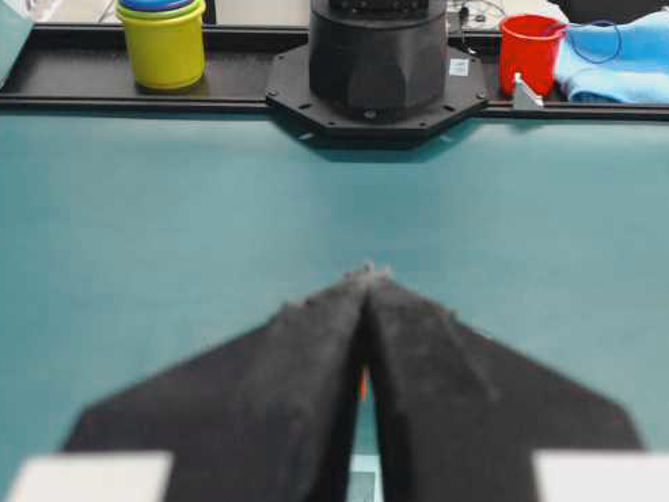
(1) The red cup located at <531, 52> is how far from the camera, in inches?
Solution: Roughly 27.8 inches from the viewpoint.
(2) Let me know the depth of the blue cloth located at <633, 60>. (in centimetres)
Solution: It's roughly 76.5 centimetres from the lens.
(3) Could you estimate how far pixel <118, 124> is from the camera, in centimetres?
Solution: Maybe 69.4 centimetres.
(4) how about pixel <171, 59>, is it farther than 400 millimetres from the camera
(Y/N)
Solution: Y
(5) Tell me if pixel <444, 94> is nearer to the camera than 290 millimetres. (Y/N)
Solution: N
